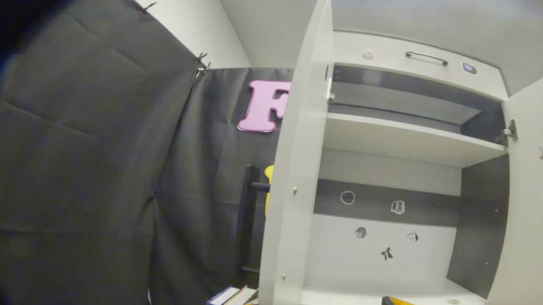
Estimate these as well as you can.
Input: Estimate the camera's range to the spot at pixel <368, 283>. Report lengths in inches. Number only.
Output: 21.4
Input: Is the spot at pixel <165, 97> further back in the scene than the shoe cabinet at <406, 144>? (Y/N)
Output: Y
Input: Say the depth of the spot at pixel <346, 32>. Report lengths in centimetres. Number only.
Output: 57.4
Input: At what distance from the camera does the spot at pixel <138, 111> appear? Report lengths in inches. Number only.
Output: 34.5
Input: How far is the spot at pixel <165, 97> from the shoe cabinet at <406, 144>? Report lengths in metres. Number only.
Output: 1.057
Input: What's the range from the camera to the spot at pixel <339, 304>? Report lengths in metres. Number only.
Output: 0.347
